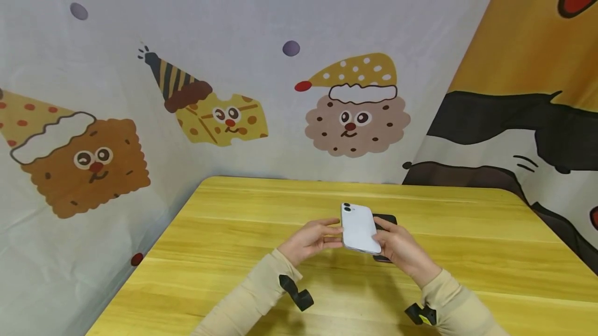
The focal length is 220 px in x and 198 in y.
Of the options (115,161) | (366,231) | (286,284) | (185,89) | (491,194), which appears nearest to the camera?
(286,284)

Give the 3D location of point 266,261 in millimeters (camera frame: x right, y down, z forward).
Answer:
(-54, 176, 375)

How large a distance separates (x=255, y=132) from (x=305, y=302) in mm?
493

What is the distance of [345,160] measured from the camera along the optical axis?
2.230 ft

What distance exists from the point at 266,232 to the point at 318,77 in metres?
0.445

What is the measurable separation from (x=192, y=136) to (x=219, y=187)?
20.0 cm

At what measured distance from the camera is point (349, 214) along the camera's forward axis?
0.477 meters

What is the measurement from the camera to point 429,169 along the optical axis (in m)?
0.693

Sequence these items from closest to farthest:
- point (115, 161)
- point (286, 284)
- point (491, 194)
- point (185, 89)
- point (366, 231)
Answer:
point (286, 284)
point (366, 231)
point (115, 161)
point (185, 89)
point (491, 194)

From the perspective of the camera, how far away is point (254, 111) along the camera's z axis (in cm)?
60.8

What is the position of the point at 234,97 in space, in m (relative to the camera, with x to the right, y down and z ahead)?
(-0.169, -0.210, 0.588)

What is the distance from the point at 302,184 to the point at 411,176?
0.356 meters

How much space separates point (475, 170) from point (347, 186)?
404 mm

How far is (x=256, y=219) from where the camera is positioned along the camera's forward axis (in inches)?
24.05

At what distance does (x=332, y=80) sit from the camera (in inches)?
19.85

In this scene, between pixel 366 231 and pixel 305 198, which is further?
pixel 305 198

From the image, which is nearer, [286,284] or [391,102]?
[286,284]

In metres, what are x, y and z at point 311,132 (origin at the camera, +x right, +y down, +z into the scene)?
(0.039, -0.113, 0.616)

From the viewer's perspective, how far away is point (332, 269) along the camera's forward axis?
1.621 ft

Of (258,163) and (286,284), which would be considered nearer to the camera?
(286,284)

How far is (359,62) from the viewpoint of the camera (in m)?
0.476

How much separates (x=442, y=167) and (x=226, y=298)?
0.699m

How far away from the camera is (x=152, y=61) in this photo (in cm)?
52.1
